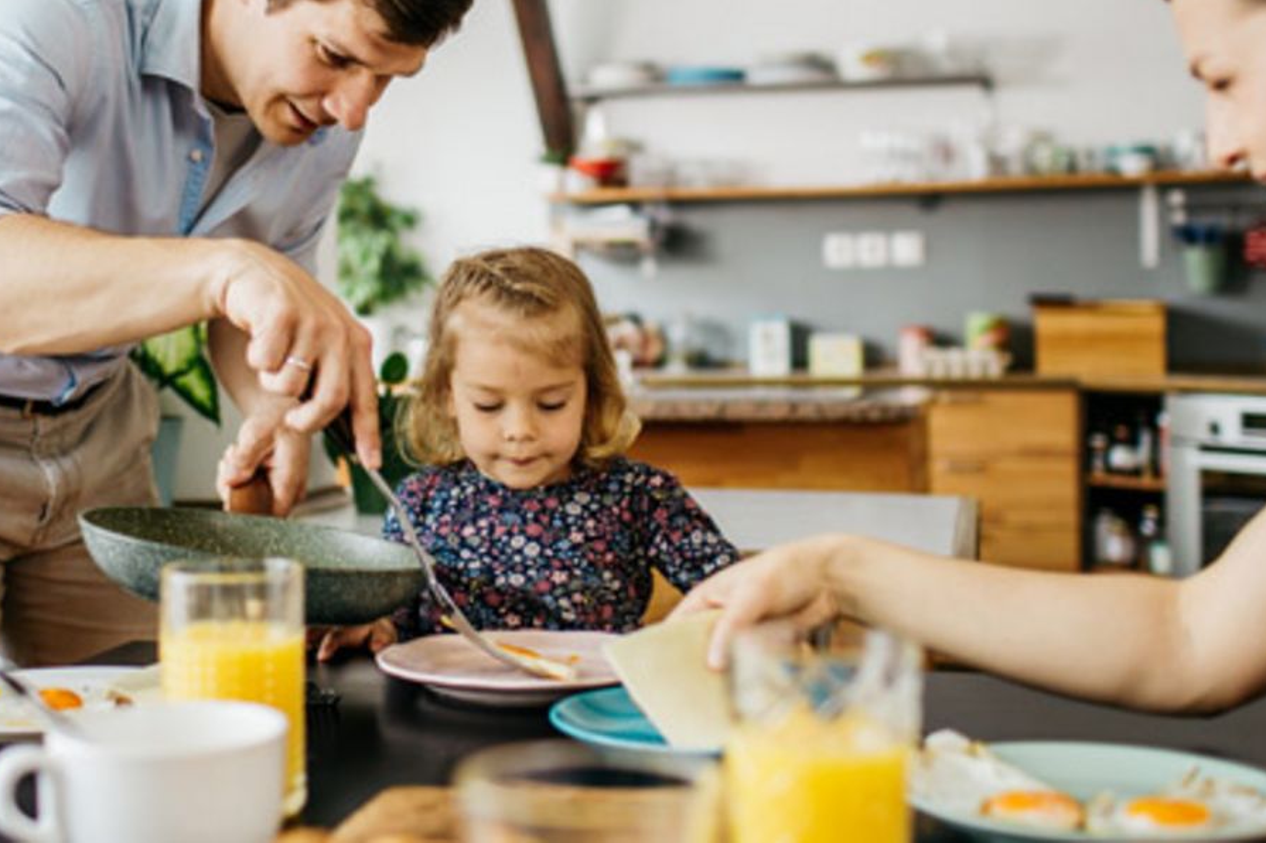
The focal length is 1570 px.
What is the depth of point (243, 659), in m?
0.95
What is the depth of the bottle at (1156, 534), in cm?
551.6
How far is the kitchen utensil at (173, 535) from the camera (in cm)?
132.0
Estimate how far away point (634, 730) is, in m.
1.12
